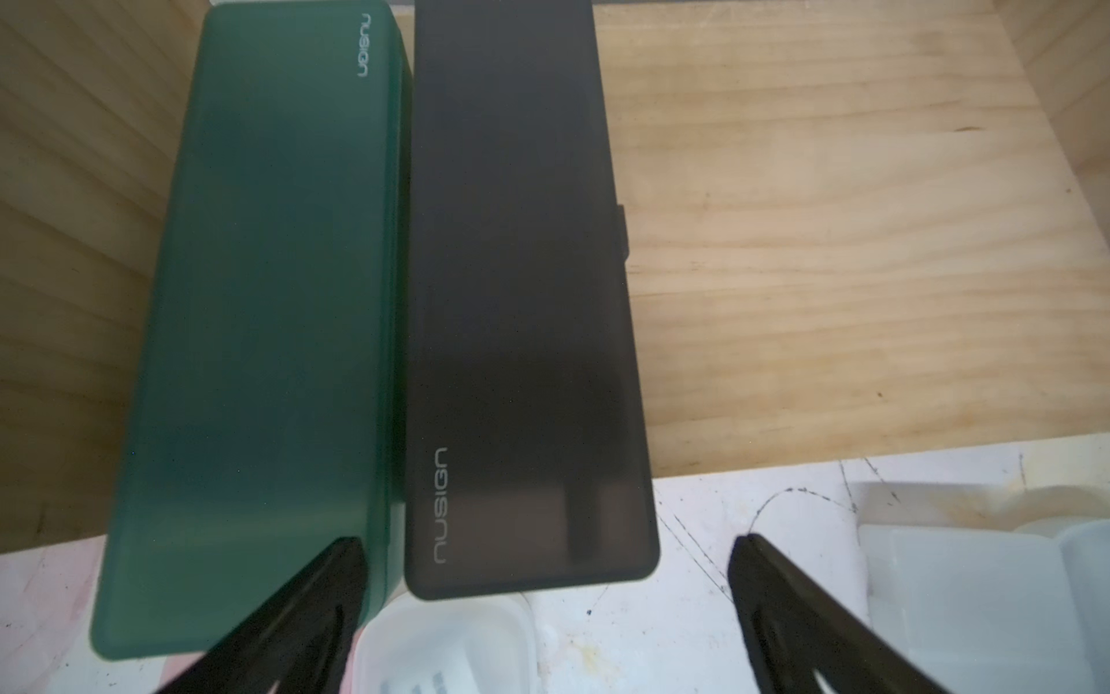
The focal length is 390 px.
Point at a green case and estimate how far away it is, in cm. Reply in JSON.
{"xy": [263, 456], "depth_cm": 10.5}
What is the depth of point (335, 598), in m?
0.084
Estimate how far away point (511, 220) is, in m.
0.124
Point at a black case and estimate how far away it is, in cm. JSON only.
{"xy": [529, 512], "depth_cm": 10.4}
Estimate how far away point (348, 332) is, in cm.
11.4
